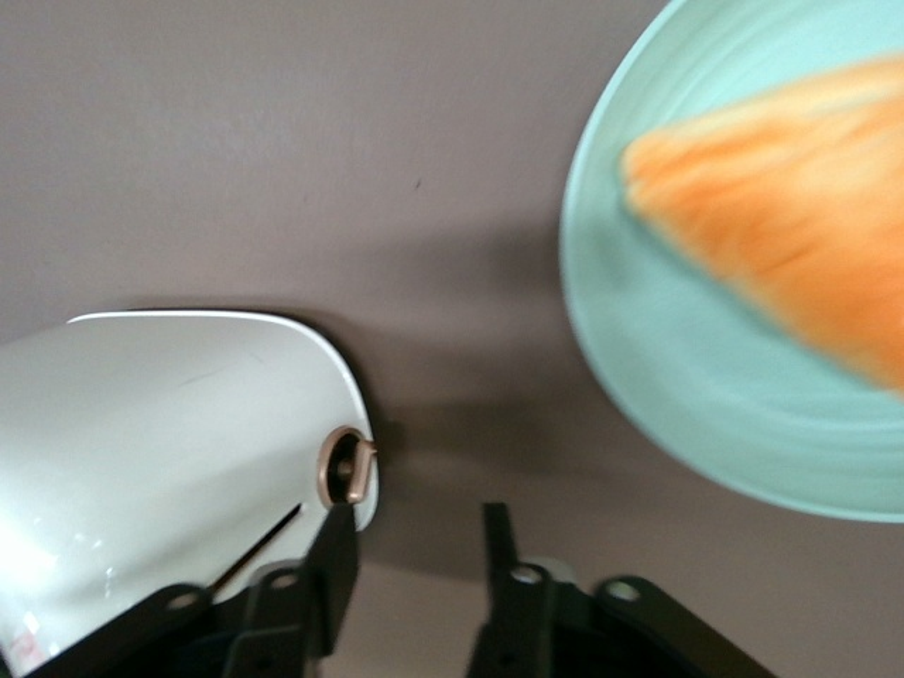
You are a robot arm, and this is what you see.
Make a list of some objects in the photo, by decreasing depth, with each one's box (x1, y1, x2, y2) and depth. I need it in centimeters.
1. light teal plate: [561, 0, 904, 521]; 21.6 cm
2. toasted bread slice: [623, 55, 904, 394]; 15.6 cm

